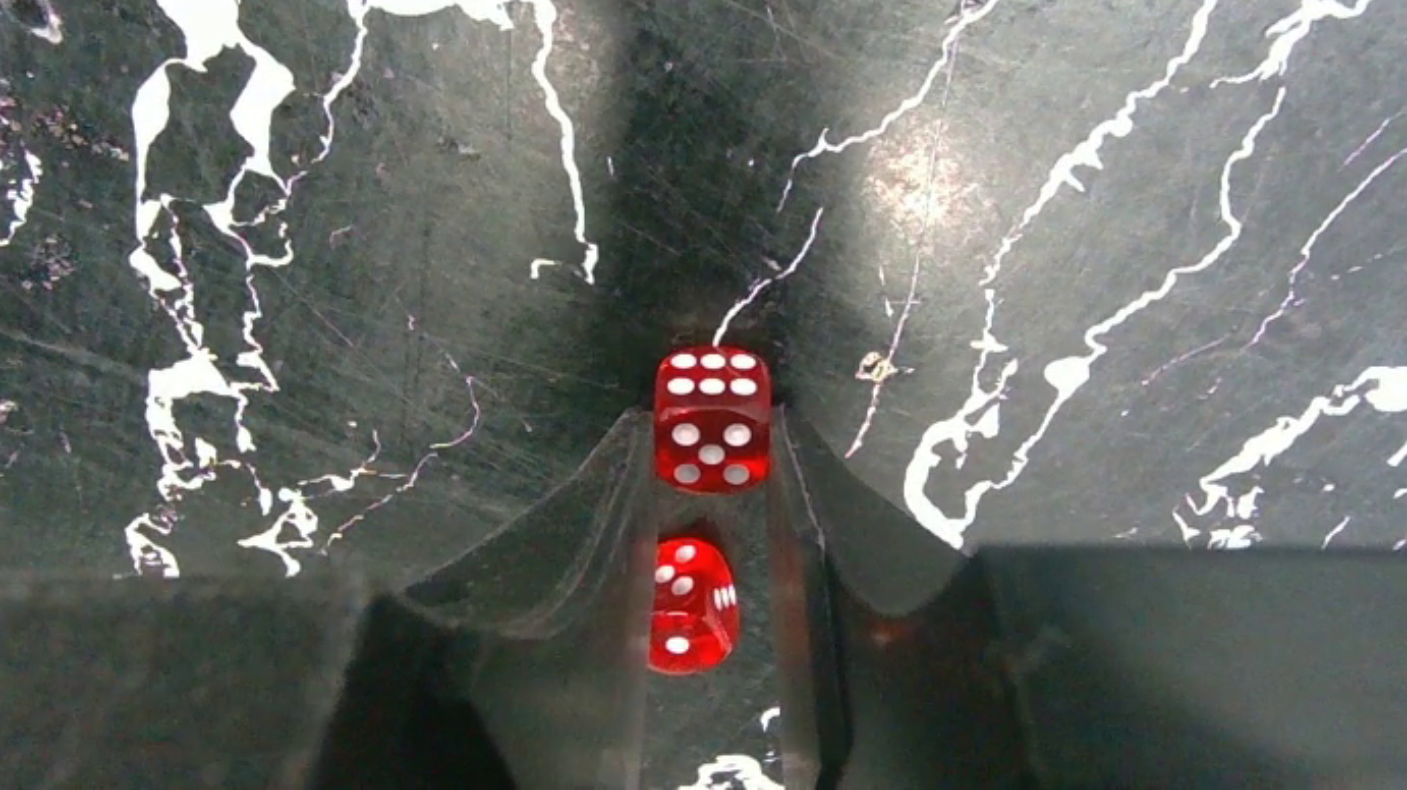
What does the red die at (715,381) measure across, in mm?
18 mm
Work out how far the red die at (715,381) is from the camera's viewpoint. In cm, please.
14.0 cm
